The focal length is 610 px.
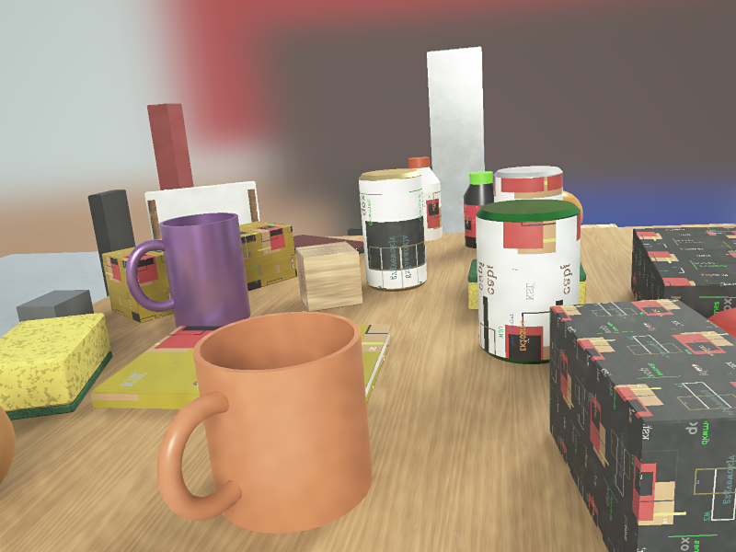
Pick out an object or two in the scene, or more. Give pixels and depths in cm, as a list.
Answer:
- sponge [51, 364]: 41.2 cm
- can [393, 229]: 62.4 cm
- mug [275, 424]: 26.9 cm

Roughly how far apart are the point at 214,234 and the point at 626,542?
41.9 cm

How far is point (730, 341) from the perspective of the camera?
26.8 cm

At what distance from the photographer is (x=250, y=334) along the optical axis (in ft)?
1.100

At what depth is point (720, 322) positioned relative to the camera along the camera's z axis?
1.166 ft

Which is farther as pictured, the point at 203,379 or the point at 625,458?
the point at 203,379

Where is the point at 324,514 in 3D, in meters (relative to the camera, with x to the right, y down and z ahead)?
(-0.020, 0.111, 0.286)

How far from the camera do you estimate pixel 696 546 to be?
0.722 feet

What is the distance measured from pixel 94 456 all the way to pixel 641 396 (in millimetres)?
303

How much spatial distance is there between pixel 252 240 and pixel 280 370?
437 millimetres

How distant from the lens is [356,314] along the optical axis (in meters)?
0.583

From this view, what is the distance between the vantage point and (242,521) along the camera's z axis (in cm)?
28.9

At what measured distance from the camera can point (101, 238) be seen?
217.8 centimetres

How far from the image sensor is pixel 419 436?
358mm

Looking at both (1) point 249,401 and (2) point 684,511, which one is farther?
(1) point 249,401

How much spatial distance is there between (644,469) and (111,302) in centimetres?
57.0

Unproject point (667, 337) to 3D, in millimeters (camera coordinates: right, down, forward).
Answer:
(136, 28, 278)

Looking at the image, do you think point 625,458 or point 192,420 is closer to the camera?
point 625,458
